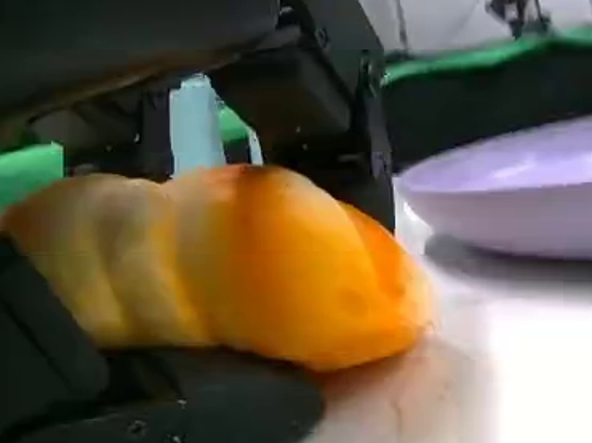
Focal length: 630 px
Comparing how far the point at (447, 176) and the point at (556, 45) are from the camera, the farther is the point at (556, 45).
Comparing the point at (504, 227) with the point at (444, 163), the nearer to the camera is the point at (504, 227).
Relative to the camera, the point at (490, 199) sits at a depth of 177 millimeters.
In this image, the depth of the point at (554, 277) is roughly 173 millimeters.
The distance separating the point at (490, 199) and the point at (554, 277) is roughly 27 millimeters.
From the lens, the point at (453, 37) is about 1541 millimeters away.
